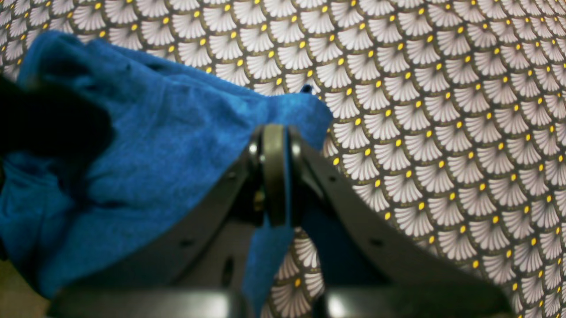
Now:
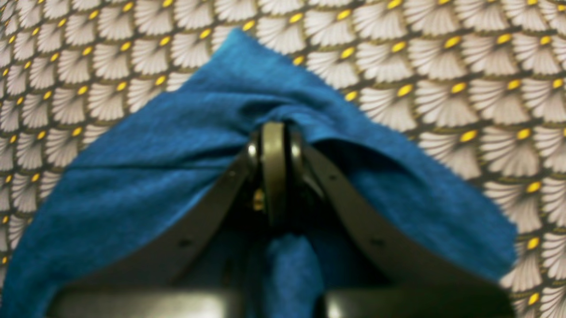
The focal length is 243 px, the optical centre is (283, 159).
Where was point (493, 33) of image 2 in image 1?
out of view
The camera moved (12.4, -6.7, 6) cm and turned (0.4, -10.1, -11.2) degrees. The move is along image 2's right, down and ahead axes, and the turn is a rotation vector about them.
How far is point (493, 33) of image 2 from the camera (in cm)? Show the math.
Match in image 1: out of view, so can't triangulate
Depth: about 13.1 cm
